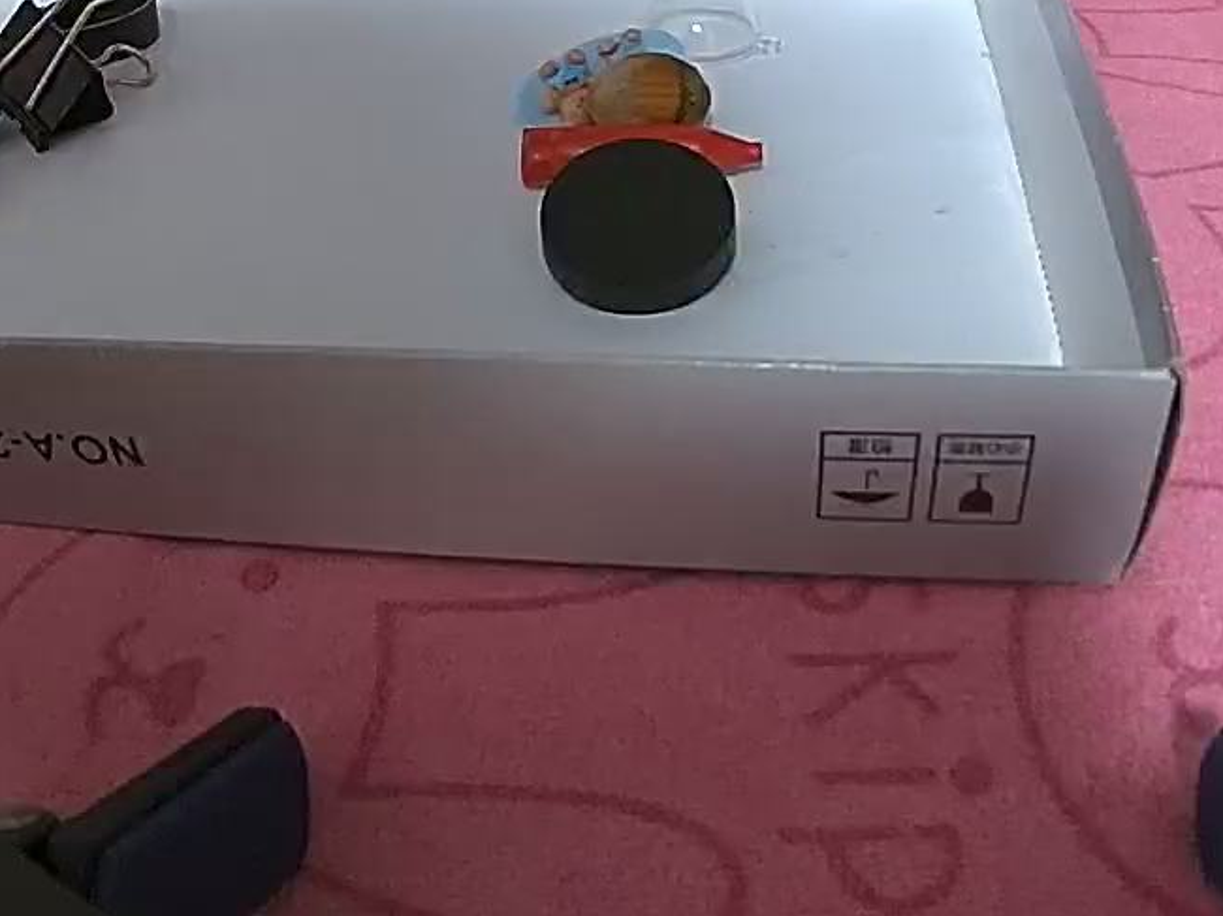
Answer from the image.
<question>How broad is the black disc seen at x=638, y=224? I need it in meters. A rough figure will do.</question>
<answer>roughly 0.03 meters</answer>
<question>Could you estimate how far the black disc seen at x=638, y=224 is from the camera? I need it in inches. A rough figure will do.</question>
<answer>roughly 9 inches</answer>
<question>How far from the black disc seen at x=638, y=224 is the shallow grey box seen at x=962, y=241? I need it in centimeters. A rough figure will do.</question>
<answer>roughly 6 centimeters</answer>
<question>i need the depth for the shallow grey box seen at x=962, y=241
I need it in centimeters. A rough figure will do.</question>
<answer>roughly 25 centimeters</answer>
